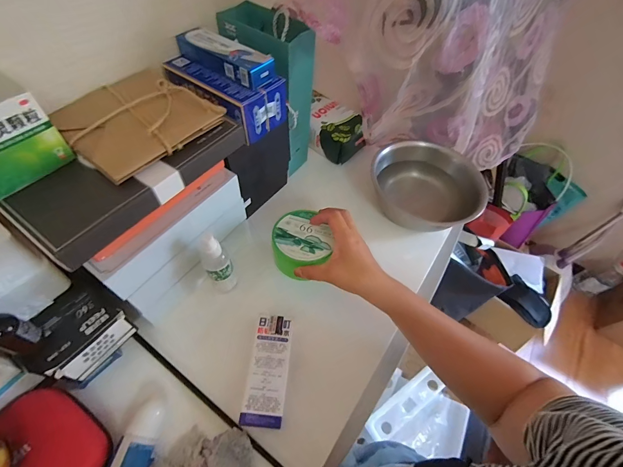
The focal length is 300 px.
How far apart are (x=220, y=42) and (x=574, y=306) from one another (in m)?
1.888

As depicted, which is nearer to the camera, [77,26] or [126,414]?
[77,26]

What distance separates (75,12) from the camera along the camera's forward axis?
0.331m

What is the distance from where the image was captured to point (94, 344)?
34.6 cm

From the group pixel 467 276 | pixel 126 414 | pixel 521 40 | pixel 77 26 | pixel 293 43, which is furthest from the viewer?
pixel 467 276

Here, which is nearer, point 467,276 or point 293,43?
point 293,43

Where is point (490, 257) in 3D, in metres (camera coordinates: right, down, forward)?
(0.602, 0.080, 1.011)

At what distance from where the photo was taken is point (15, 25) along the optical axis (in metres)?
0.298

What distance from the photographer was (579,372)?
1383mm

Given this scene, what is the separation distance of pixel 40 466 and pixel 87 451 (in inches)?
1.54

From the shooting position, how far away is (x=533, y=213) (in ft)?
4.099

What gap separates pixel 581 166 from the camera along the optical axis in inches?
51.51

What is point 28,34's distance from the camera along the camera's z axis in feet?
1.007

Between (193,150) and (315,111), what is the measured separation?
1.160ft

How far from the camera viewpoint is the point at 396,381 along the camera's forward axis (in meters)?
1.048

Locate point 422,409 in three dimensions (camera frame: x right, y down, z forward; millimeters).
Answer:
(364, 577, 987)

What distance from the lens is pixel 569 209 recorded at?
1.402 m

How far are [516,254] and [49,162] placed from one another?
1.502 m

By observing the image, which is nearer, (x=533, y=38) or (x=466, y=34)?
(x=466, y=34)

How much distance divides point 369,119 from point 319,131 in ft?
0.393

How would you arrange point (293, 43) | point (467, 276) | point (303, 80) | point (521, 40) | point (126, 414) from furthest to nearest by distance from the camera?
point (467, 276)
point (521, 40)
point (303, 80)
point (293, 43)
point (126, 414)

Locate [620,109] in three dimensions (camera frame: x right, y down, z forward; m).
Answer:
(1.197, -0.479, 1.165)

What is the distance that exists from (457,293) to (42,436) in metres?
1.027
